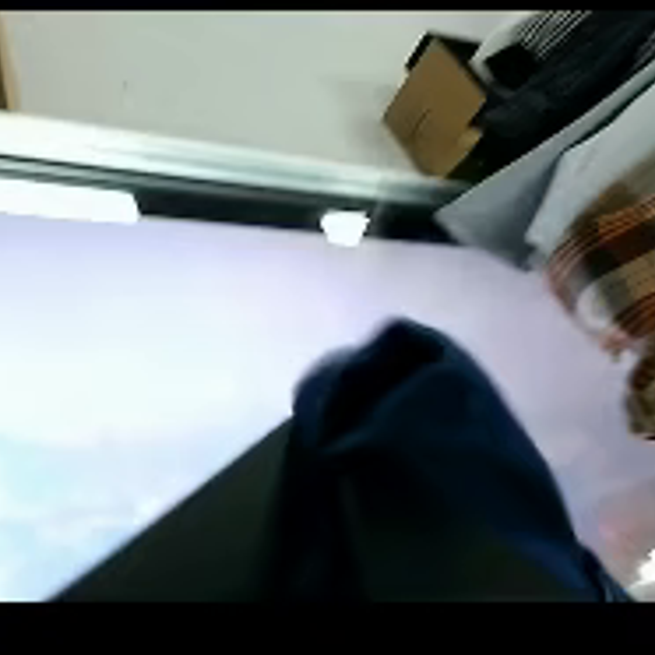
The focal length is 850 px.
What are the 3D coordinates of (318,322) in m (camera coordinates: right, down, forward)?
(-0.008, -0.005, 0.782)

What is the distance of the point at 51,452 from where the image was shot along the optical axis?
562 millimetres

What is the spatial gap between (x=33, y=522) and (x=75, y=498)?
0.033 metres

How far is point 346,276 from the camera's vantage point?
2.797 feet

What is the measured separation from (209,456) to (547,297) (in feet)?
1.785

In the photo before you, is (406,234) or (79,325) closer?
(79,325)

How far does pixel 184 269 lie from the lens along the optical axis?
74.3 centimetres

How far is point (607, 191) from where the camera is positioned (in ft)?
3.032

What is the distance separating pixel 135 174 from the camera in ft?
2.600

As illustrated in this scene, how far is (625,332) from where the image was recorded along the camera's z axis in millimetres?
902

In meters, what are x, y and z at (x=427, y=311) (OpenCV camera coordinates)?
(0.103, -0.016, 0.879)

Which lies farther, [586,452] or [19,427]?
[586,452]

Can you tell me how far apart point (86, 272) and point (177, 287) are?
0.264ft

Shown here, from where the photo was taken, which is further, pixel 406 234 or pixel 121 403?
pixel 406 234

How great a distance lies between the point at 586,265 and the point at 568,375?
0.398 feet

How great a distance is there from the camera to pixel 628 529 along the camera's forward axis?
803mm

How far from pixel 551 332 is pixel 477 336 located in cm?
12.2

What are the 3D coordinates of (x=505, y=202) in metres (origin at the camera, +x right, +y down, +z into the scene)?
(0.210, -0.148, 1.010)

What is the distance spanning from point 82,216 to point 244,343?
0.589 ft

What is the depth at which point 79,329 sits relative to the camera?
64.2 centimetres

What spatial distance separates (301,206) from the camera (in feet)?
2.947
